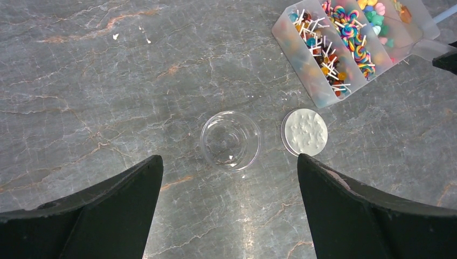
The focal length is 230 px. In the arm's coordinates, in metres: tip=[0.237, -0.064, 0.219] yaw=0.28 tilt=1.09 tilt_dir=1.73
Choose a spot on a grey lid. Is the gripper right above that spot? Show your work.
Grey lid: pixel (305, 132)
Where the gripper would land: (198, 168)
Error right in the picture ≈ 0.176 m
Error up in the picture ≈ 0.060 m
Picture right, in the arm's axes = (cos(yaw), sin(yaw)) = (cos(0.28), sin(0.28)) = (0.961, 0.276)
Picture up, in the arm's axes = (-sin(yaw), cos(yaw)) = (-0.276, 0.961)
Move = error right × picture right + error up × picture up = 0.176 × (0.961, 0.276) + 0.060 × (-0.276, 0.961) = (0.153, 0.106) m
Goal = tip + move = (0.237, -0.064) + (0.153, 0.106) = (0.390, 0.042) m
Length of the move = √(0.153² + 0.106²) = 0.186 m
Lined up (within 0.02 m)? 0.186 ≥ 0.02, so no
